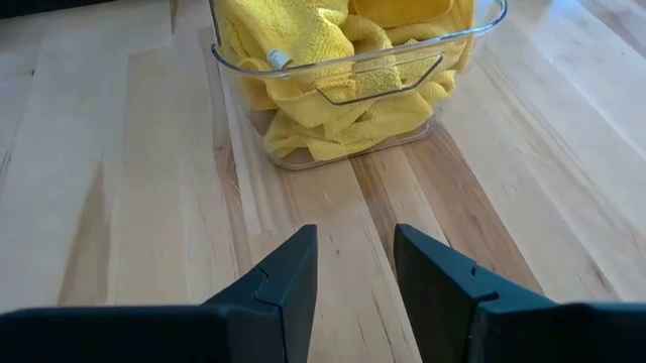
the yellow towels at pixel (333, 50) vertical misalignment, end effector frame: Up by 60 mm.
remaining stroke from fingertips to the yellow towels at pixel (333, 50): 96 mm.
